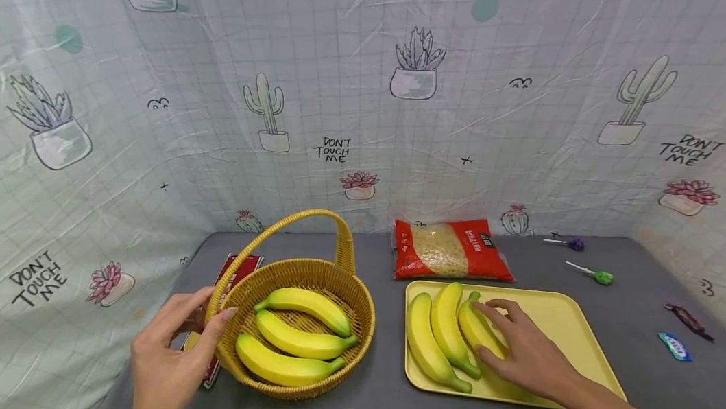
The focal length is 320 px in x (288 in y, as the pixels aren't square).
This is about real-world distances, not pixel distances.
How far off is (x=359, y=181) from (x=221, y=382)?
47.0 centimetres

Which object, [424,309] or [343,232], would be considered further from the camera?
[424,309]

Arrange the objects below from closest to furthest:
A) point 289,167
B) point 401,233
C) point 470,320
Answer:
point 470,320 → point 289,167 → point 401,233

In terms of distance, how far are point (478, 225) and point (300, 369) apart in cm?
51.4

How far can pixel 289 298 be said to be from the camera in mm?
576

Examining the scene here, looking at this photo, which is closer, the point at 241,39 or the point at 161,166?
the point at 241,39

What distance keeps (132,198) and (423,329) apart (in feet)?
1.784

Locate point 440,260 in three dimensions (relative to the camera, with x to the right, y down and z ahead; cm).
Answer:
(15.6, 12.5, 66.6)

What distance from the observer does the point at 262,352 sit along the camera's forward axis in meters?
0.492

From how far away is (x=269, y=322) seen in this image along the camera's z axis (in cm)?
53.0

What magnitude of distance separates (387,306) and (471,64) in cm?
49.0

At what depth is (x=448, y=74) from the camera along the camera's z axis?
21.72 inches

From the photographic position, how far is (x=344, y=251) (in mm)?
557

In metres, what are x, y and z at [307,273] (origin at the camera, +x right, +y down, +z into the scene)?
(-0.108, 0.148, 0.618)

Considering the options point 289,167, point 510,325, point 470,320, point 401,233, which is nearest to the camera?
point 510,325

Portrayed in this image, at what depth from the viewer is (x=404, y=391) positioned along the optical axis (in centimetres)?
48.3

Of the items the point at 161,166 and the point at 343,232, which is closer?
the point at 343,232

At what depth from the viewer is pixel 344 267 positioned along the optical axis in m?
0.583

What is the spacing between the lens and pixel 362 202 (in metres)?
0.731

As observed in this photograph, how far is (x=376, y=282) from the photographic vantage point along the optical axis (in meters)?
0.661

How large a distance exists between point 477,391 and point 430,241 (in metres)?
0.310

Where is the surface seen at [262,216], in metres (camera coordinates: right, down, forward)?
(-0.244, 0.031, 0.761)

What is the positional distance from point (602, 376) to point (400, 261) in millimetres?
358
